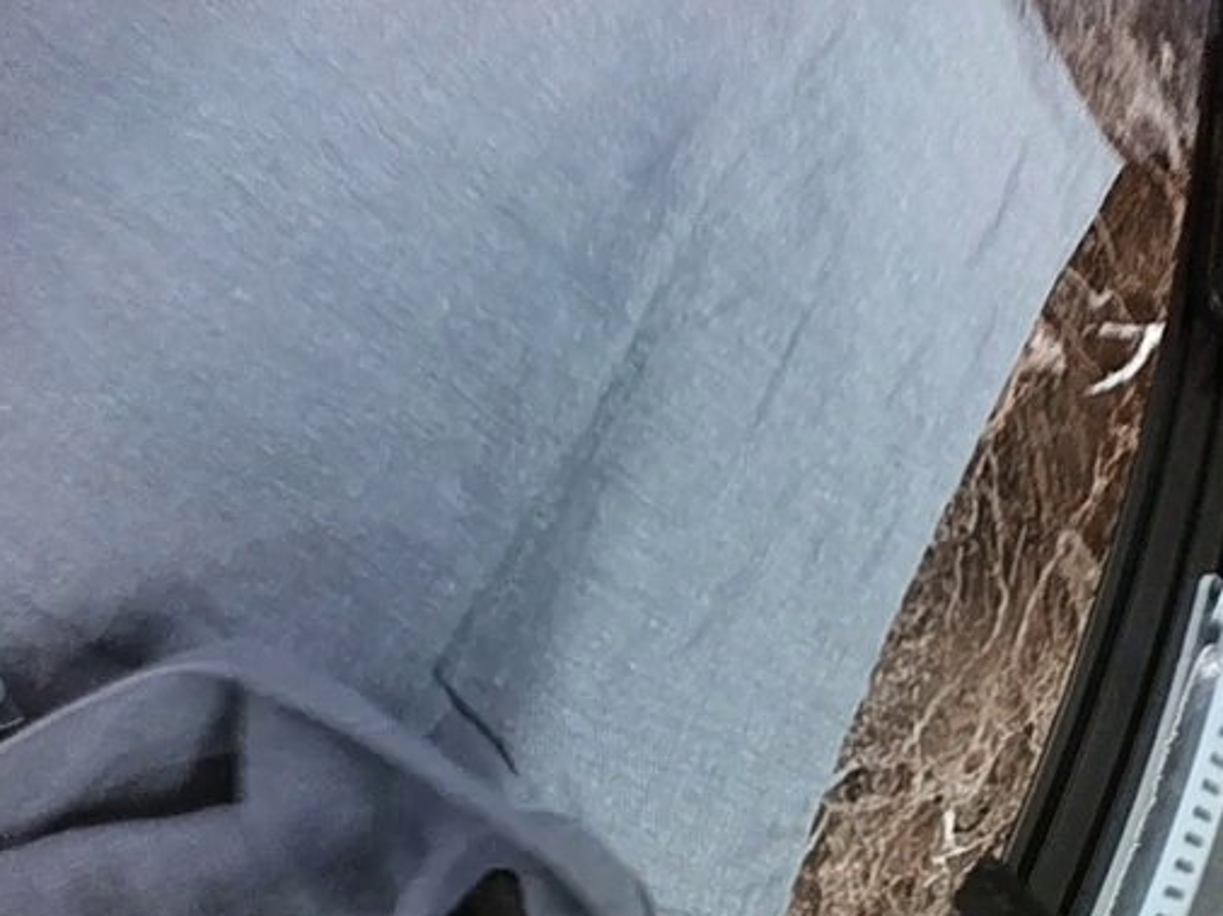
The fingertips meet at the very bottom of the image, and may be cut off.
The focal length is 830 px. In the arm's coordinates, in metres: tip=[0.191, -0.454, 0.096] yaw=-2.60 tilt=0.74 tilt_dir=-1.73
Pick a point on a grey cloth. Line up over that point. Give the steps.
Grey cloth: at (513, 288)
Going straight down, the gripper lands at: (557, 782)
Gap right in the picture ≈ -0.011 m
Gap up in the picture ≈ 0.098 m
Picture right, in the arm's axes = (cos(yaw), sin(yaw)) = (cos(-2.60), sin(-2.60)) = (-0.857, -0.516)
Picture up, in the arm's axes = (-sin(yaw), cos(yaw)) = (0.516, -0.857)
Move = gap right * picture right + gap up * picture up = -0.011 * (-0.857, -0.516) + 0.098 * (0.516, -0.857) = (0.060, -0.078) m
Target = tip + move = (0.191, -0.454) + (0.060, -0.078) = (0.251, -0.532) m
Length of the move = sqrt(0.060^2 + (-0.078)^2) = 0.098 m
Already lined up (within 0.02 m)? 0.098 >= 0.02, so no
